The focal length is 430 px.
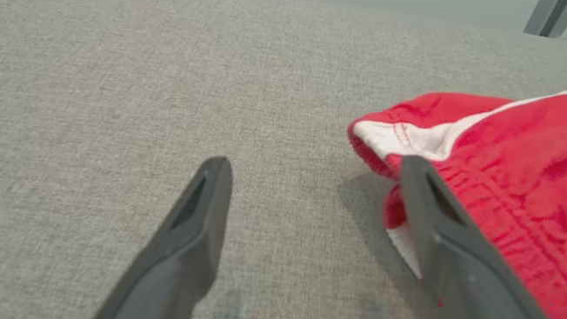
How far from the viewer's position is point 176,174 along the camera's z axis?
18.4cm

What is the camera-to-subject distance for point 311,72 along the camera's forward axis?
243 mm

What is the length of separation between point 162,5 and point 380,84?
0.16m

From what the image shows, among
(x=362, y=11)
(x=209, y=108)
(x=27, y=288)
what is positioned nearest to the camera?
(x=27, y=288)

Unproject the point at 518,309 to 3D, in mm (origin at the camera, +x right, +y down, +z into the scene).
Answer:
(35, 23, 64)

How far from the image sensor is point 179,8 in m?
0.29

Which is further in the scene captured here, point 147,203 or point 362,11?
point 362,11

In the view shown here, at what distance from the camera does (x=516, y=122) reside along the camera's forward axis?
0.15 metres

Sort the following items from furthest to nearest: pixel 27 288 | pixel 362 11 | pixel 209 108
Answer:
pixel 362 11 → pixel 209 108 → pixel 27 288

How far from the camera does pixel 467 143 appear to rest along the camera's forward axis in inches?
5.50

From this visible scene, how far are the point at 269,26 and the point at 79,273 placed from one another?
18.9 cm

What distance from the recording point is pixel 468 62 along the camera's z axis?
0.27 m

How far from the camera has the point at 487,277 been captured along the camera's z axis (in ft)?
0.23

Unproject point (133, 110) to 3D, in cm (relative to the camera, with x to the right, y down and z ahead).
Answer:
(-7.1, -2.3, 21.1)

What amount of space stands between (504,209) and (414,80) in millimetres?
139

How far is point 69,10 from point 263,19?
0.415 feet

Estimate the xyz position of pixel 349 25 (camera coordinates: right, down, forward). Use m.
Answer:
(0.046, -0.095, 0.296)

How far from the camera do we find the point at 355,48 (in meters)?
0.27

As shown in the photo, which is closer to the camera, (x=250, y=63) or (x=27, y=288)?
(x=27, y=288)

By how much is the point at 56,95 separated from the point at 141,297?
17.9 cm

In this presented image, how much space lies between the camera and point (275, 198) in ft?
0.58

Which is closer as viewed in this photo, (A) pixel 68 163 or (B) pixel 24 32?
(A) pixel 68 163

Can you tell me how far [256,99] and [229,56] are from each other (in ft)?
0.15
